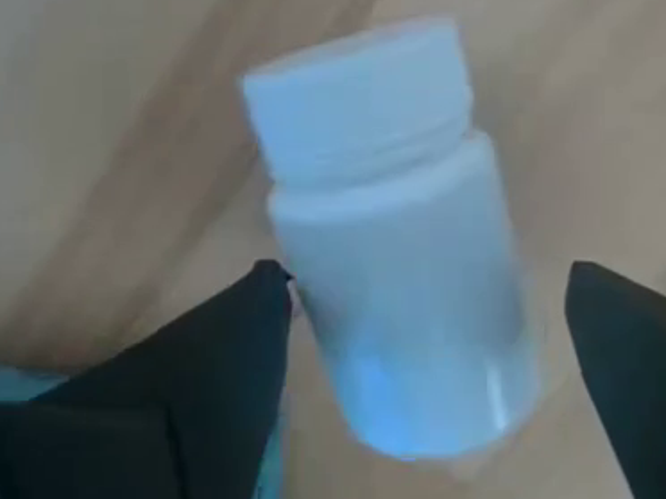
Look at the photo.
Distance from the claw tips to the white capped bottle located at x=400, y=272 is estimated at 2.5 centimetres.
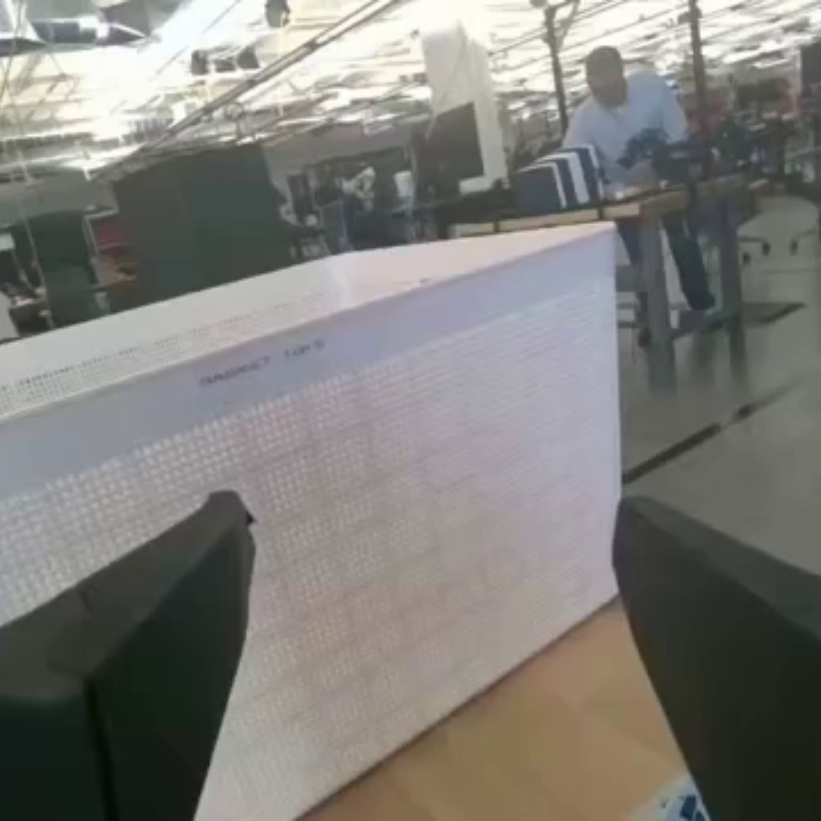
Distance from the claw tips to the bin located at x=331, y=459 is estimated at 20.0 centimetres.
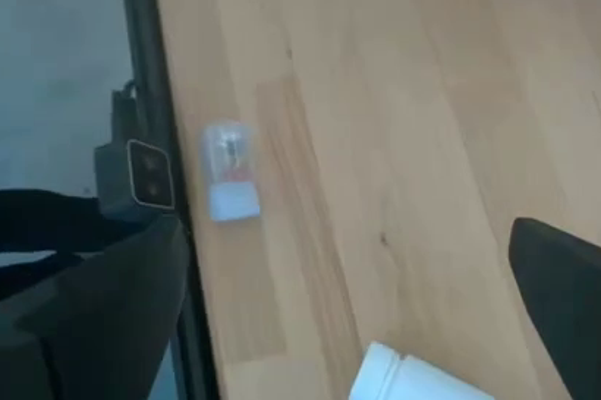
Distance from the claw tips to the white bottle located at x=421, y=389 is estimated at 17.8 centimetres.
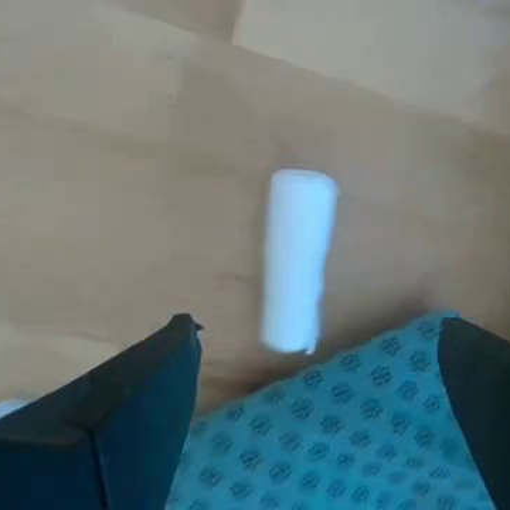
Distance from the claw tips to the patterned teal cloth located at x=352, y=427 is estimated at 12.2 centimetres.
